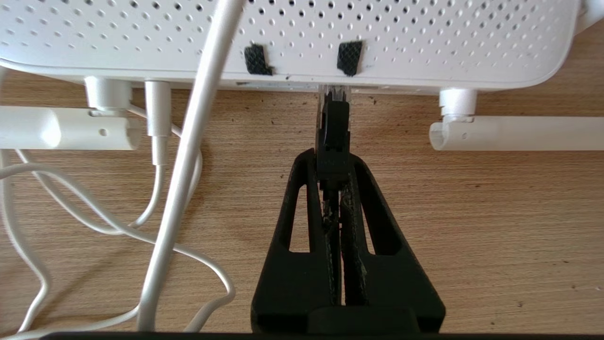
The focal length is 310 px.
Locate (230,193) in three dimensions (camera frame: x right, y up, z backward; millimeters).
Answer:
(-36, -10, -143)

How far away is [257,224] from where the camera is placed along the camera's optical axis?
0.147 m

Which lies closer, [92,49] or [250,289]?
[92,49]

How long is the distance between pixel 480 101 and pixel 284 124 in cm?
9.9

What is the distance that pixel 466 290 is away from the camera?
6.58 inches

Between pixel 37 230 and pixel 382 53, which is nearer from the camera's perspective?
pixel 382 53

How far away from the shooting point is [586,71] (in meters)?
0.157

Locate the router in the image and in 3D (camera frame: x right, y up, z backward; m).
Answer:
(292, 38), at (-0.005, 0.044, -0.100)

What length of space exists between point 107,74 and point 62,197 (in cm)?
6.6

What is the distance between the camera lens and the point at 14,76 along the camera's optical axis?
0.407ft

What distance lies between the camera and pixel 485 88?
0.116m

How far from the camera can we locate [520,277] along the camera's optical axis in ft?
0.558

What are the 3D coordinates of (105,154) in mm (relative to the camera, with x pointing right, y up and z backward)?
(-90, 8, -133)

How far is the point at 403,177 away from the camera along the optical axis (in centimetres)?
15.2

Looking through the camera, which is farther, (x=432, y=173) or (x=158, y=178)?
(x=432, y=173)

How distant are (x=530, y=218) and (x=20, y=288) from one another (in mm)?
260

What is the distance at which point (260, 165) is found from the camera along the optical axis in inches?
5.61

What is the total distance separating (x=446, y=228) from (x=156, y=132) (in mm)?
145

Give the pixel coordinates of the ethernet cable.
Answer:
(334, 137)
